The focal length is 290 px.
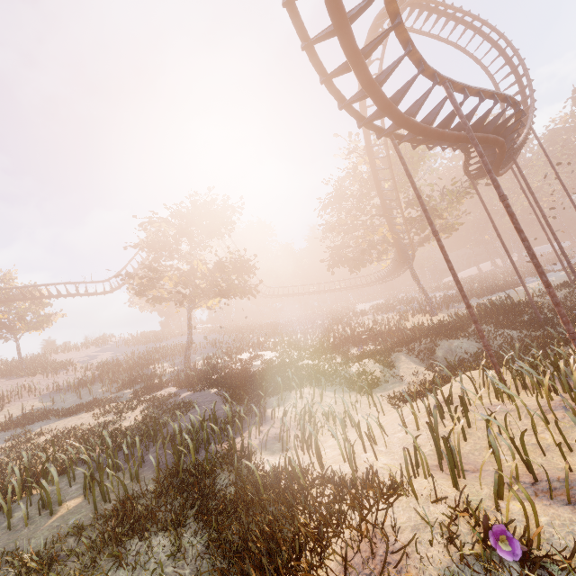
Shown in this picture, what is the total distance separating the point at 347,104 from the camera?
862 cm

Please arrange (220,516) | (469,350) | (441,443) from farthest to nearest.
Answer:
1. (469,350)
2. (441,443)
3. (220,516)

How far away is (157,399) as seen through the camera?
18.6 metres

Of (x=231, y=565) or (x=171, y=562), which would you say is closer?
(x=231, y=565)

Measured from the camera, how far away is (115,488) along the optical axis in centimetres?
833

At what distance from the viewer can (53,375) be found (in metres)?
31.1

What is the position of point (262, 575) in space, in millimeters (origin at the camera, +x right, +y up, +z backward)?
(-396, -4438, -4445)

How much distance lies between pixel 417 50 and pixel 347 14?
228cm

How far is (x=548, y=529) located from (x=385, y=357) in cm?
1335

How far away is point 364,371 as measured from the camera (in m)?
15.5

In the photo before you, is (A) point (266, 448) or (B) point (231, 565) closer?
(B) point (231, 565)

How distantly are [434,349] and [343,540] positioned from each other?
1399cm

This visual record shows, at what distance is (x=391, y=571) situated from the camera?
3.79 m

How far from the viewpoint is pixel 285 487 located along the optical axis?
6.82m

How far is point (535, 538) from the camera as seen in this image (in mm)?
3887

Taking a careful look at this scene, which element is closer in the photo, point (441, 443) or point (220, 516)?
point (220, 516)

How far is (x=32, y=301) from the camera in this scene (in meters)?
33.5

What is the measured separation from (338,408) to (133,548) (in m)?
9.05

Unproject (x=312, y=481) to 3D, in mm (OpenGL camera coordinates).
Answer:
(561, -4375, -6527)

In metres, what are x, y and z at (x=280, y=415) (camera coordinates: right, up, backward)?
(-0.33, -5.42, -12.27)

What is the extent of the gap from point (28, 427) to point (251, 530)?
19289 millimetres

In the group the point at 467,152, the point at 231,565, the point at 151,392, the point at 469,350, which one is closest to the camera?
the point at 231,565

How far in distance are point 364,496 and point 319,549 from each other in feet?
3.52
